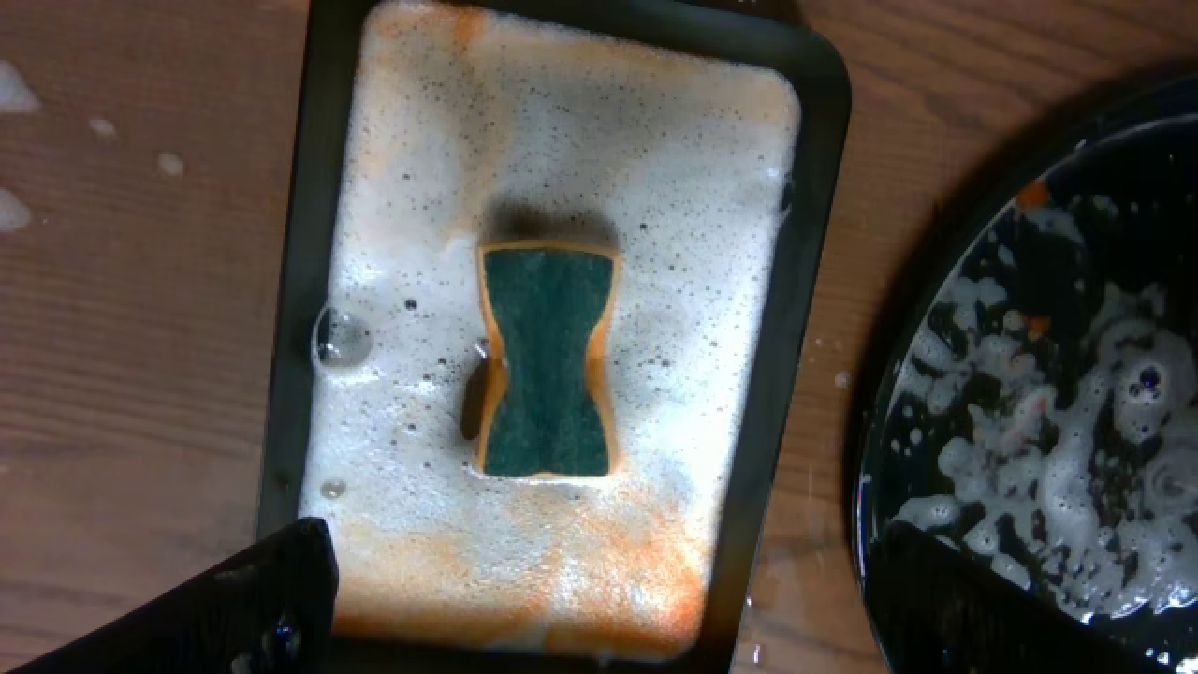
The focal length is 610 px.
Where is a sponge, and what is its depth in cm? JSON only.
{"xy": [545, 362], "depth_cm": 22.7}
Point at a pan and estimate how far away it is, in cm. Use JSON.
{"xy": [772, 356], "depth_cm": 26.0}
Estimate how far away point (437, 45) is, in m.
0.230
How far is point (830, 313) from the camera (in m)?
0.271
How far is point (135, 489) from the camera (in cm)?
24.8
